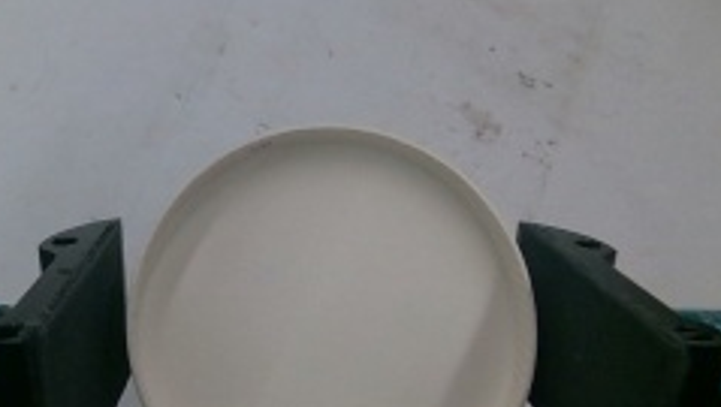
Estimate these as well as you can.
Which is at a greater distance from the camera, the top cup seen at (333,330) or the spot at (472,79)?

The spot at (472,79) is further.

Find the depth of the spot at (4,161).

Approximately 25.8 cm.

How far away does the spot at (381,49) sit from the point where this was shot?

The spot at (381,49) sits about 30.6 cm away.

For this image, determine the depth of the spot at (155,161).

The depth is 27.1 cm.

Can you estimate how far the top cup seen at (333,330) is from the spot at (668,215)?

~25.9 cm

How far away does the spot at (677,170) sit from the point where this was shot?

Looks like 31.8 cm.

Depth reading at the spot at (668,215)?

I'd estimate 31.1 cm.

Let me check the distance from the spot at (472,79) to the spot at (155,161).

Straight line: 14.6 cm.

